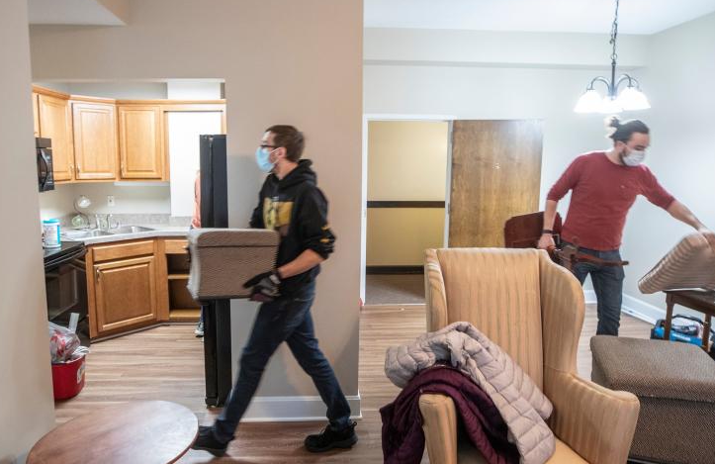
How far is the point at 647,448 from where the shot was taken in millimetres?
2215

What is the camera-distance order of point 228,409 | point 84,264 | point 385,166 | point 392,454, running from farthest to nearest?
1. point 385,166
2. point 84,264
3. point 228,409
4. point 392,454

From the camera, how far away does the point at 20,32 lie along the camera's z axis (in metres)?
1.51

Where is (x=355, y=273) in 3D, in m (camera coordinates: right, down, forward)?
(-0.02, 0.22, 2.80)

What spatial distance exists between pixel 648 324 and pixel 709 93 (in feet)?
6.58

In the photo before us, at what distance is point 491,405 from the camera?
1.76m

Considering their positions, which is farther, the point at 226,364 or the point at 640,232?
the point at 640,232

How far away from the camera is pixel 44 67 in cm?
254

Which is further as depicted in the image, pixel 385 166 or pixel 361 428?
pixel 385 166

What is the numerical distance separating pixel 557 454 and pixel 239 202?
179 centimetres

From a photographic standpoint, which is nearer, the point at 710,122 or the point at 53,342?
the point at 53,342

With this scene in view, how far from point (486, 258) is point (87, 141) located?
3.52 m

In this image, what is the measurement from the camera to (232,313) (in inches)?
108

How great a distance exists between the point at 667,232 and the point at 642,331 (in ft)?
2.97

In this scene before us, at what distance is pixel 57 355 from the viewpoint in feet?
9.65

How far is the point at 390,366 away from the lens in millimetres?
1924

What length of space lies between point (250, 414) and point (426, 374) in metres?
1.38

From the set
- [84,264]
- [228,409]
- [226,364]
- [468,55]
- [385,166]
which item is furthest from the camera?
[385,166]

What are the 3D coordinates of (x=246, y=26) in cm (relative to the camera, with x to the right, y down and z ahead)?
(-56, -103, 259)

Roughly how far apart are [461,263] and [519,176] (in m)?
3.16

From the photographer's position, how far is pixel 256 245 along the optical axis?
215cm

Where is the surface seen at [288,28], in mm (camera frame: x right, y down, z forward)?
(-350, -1021, 2602)

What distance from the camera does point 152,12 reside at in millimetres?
2537
